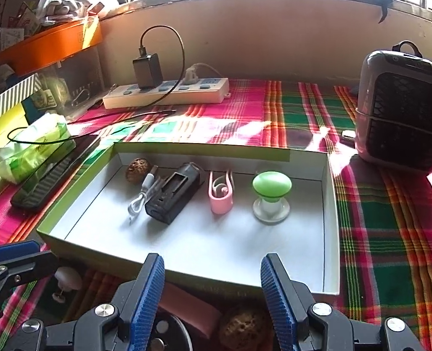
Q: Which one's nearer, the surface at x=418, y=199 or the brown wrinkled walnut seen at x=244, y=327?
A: The brown wrinkled walnut seen at x=244, y=327.
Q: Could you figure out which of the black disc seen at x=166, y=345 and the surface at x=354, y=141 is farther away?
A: The surface at x=354, y=141.
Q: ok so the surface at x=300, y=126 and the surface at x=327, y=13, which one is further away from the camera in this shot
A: The surface at x=327, y=13.
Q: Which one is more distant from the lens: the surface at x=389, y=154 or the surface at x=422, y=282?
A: The surface at x=389, y=154.
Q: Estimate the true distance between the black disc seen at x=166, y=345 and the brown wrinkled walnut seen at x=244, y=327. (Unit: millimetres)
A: Roughly 47 millimeters.
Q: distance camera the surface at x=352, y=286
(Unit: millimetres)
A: Roughly 161 millimeters.
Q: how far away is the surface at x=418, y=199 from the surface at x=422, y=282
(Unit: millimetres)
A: Roughly 106 millimeters.
